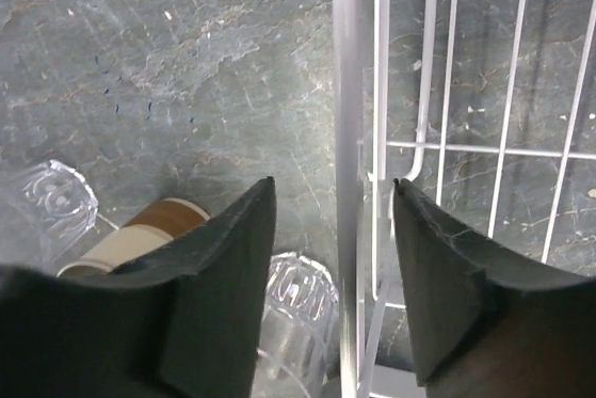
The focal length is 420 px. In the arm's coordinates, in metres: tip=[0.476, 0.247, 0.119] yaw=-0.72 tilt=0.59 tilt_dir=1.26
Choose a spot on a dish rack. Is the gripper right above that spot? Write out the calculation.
Dish rack: at (364, 379)
Going straight down, the gripper lands at: (379, 117)
Gap right in the picture: about 0.013 m (measured in the arm's xy plane; from this camera angle, the point appears left of the landing spot)
Gap up in the picture: about -0.086 m
Picture right, in the arm's axes = (cos(yaw), sin(yaw)) = (cos(-0.72), sin(-0.72)) = (0.752, -0.659)
Picture up, in the arm's axes = (-sin(yaw), cos(yaw)) = (0.659, 0.752)
Move = gap right * picture right + gap up * picture up = 0.013 * (0.752, -0.659) + (-0.086) * (0.659, 0.752) = (-0.047, -0.073) m
Target = tip + move = (0.476, 0.247) + (-0.047, -0.073) = (0.429, 0.174) m
Distance to move = sqrt((-0.047)^2 + (-0.073)^2) = 0.087 m
Lined up (within 0.02 m)? 0.087 >= 0.02, so no
